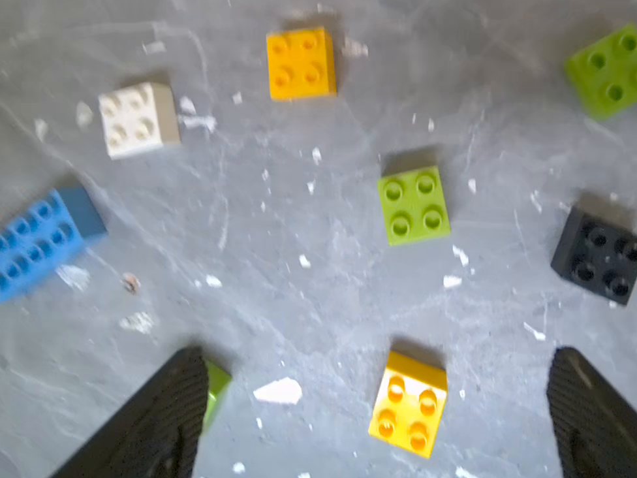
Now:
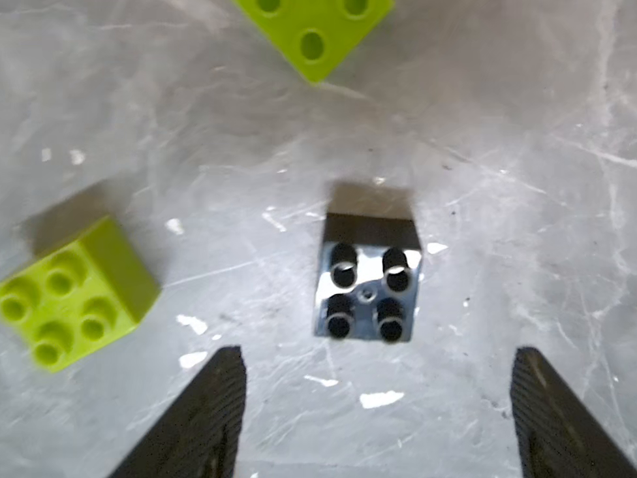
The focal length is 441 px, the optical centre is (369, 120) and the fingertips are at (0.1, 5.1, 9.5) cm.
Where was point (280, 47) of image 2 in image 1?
[593, 90]
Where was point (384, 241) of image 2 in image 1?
[618, 231]
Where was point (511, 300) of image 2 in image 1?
out of view
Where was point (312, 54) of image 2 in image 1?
[615, 97]
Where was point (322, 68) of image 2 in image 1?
[614, 108]
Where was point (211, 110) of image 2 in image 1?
[518, 119]
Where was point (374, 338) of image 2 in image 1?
[606, 296]
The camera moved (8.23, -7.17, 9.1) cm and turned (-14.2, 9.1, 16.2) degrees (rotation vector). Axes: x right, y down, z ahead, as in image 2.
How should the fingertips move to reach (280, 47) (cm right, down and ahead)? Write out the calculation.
In image 1: (593, 90)
Lens distortion: small
Without the rotation = (593, 90) rotated by (14.2, -9.1, -16.2) degrees = (490, -70)
Disparity in x = 490 - 280 = 210 px
Pixels from centre = 490 - 369 = 121 px
Depth = (focal length * move right - pixels from centre * move ahead) / disparity = (441 * 8.23 - 121 * 9.1) / 210 = (3629.43 - 1101.1) / 210 = 2528.33 / 210 = 12.0 cm
Right of the camera ≈ -2.4 cm
Down from the camera ≈ -1.8 cm
From the fingertips = (right, down, depth) - fingertips = (-2.4, -1.8, 12.0) - (0.1, 5.1, 9.5) = (-2.5, -6.9, 2.5) cm
If I closed now, would that point be between the fingertips? no
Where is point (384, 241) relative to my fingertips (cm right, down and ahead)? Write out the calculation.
In image 1: (618, 231)
Lens distortion: small
Without the rotation = (618, 231) rotated by (14.2, -9.1, -16.2) degrees = (535, 59)
Disparity in y = 59 - 241 = -182 px
Pixels from centre = 59 - 120 = -61 px
Depth = (focal length * move down - pixels from centre * move ahead) / disparity = (441 * (-7.17) - (-61) * 9.1) / (-182) = (-3161.97 - (-555.1)) / (-182) = -2606.87 / (-182) = 14.3 cm
Right of the camera ≈ 0.5 cm
Down from the camera ≈ 3.7 cm
From the fingertips = (right, down, depth) - fingertips = (0.5, 3.7, 14.3) - (0.1, 5.1, 9.5) = (0.4, -1.4, 4.8) cm
If I closed now, would that point be between the fingertips? no
